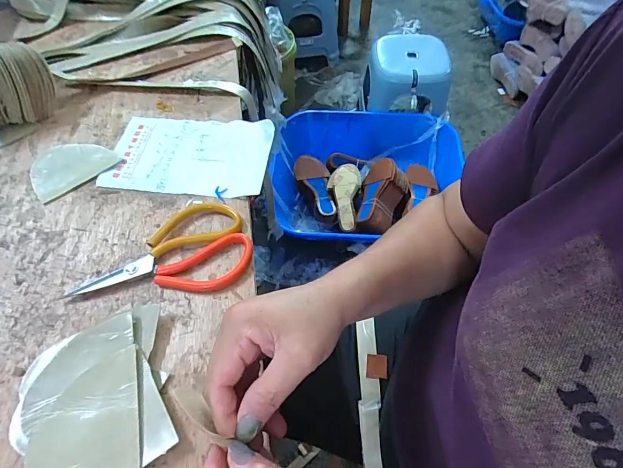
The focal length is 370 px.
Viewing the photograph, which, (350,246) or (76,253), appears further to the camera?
(350,246)

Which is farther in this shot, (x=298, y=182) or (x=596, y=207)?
(x=298, y=182)

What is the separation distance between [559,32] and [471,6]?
24.96 inches

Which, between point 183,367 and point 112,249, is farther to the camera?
point 112,249

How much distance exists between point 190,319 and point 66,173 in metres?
0.27

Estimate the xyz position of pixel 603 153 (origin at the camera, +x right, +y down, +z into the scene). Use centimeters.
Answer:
(14.7, -4.0, 18.8)

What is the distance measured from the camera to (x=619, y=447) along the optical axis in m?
0.16

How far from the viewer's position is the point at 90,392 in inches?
12.44

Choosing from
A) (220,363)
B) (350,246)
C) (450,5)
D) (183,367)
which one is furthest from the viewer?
(450,5)

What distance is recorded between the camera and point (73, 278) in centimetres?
39.9

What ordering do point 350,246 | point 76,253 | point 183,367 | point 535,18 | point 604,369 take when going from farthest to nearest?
point 535,18, point 350,246, point 76,253, point 183,367, point 604,369

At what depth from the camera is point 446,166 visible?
1.28 metres

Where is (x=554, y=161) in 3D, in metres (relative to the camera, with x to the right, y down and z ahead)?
(0.142, -0.042, 0.218)

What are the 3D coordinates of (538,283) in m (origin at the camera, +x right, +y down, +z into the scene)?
(0.121, 0.026, 0.199)

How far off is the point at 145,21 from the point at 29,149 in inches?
11.56

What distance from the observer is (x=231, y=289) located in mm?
387

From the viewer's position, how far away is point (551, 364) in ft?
0.61

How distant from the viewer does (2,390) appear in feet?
1.11

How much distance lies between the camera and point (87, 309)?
37.9cm

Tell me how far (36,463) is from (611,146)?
43.4 cm

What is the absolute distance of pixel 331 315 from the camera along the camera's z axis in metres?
0.26

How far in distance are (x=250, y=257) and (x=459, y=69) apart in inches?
63.88

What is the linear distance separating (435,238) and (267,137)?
255 millimetres
